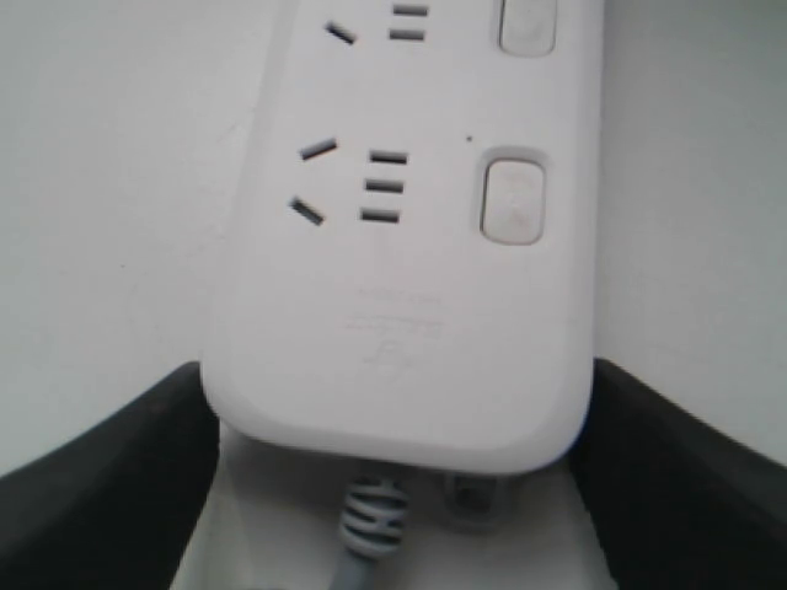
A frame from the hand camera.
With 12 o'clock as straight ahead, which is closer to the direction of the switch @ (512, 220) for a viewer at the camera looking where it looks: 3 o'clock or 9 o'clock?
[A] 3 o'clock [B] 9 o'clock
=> A
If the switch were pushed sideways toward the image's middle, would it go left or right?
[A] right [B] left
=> B
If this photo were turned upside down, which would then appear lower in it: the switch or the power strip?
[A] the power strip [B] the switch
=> B
